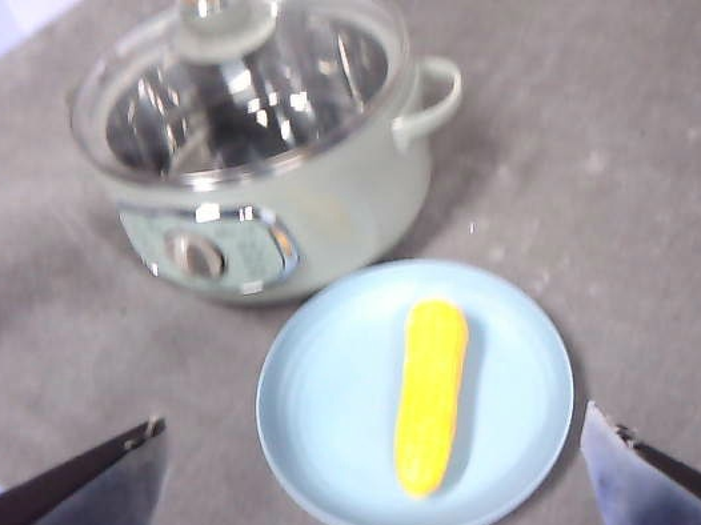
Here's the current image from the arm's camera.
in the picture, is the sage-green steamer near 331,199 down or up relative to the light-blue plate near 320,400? up
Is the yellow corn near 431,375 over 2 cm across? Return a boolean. true
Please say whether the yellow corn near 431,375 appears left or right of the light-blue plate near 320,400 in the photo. right
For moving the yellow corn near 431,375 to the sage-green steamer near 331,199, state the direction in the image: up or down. up
